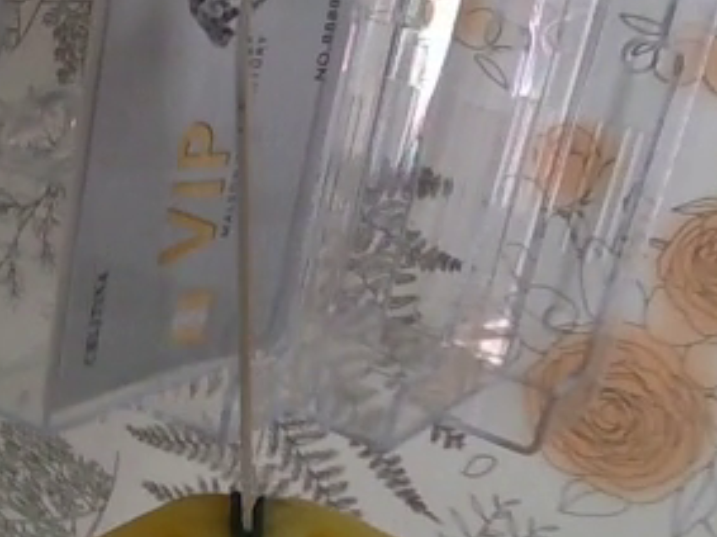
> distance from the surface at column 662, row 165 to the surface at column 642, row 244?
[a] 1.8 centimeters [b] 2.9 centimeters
[a]
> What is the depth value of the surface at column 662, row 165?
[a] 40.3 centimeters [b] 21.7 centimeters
[b]
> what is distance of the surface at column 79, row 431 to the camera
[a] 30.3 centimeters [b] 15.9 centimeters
[a]
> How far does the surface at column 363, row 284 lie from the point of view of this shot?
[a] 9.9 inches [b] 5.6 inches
[a]
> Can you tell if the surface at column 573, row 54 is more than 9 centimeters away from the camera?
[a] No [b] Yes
[b]
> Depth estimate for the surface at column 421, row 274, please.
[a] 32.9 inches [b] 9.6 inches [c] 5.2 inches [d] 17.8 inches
[b]
